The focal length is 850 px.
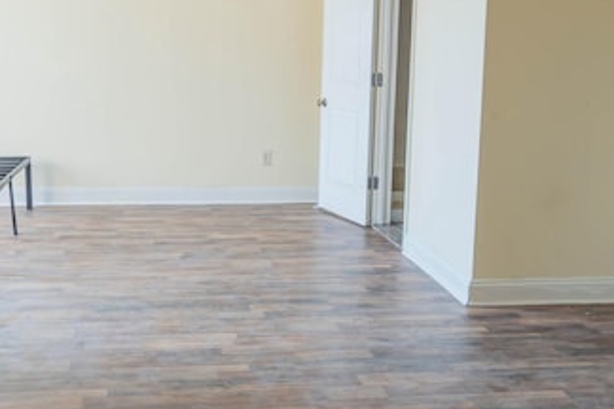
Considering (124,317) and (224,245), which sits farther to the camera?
(224,245)

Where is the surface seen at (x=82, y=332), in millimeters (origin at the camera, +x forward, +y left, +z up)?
(3591, 940, -533)

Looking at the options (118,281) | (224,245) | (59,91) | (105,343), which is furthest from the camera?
(59,91)

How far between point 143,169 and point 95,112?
54 centimetres

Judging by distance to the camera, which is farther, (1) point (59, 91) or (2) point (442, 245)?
(1) point (59, 91)

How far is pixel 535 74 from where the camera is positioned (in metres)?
3.94

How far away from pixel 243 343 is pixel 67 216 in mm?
2765

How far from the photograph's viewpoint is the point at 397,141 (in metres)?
7.20

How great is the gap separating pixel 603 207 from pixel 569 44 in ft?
2.66

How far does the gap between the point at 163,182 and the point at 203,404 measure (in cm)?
360

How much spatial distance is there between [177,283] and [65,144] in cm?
227

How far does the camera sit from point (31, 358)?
3288 millimetres

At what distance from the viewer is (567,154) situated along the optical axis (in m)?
4.05

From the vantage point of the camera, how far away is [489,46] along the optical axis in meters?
3.89

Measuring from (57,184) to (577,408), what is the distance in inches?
171

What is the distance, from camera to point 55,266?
4.59 meters

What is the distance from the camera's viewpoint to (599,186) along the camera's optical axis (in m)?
4.10

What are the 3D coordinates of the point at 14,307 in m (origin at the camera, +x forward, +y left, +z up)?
(3.90, 1.33, -0.47)

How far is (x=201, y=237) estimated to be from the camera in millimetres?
5321

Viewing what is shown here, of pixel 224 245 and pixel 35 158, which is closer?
pixel 224 245

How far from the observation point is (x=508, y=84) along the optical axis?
12.9 ft

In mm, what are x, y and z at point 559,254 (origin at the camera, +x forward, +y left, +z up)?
(4137, -1231, -242)

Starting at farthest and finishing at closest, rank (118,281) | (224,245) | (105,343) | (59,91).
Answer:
(59,91) → (224,245) → (118,281) → (105,343)
